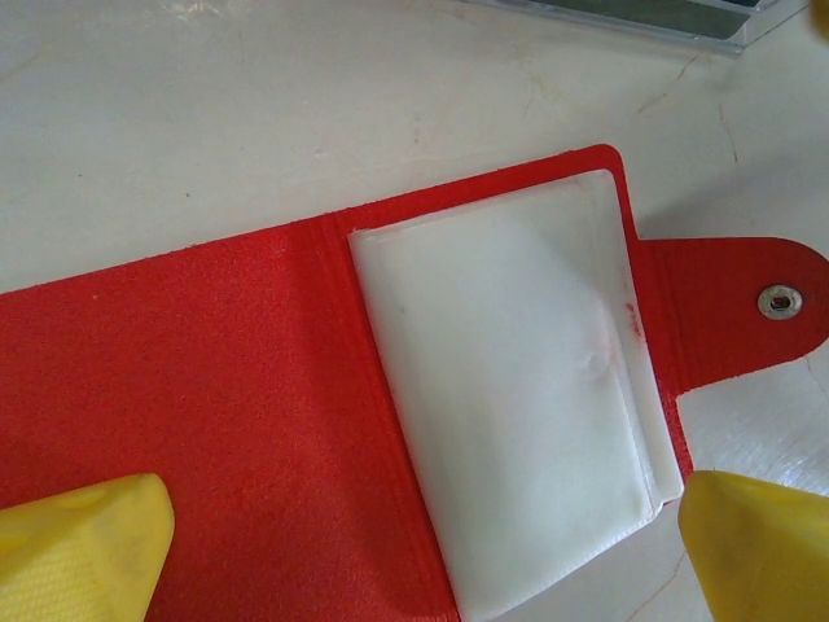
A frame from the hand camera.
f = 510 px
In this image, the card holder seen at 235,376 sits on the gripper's left.
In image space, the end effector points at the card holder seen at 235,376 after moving up.
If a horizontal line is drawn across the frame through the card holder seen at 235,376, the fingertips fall below it.
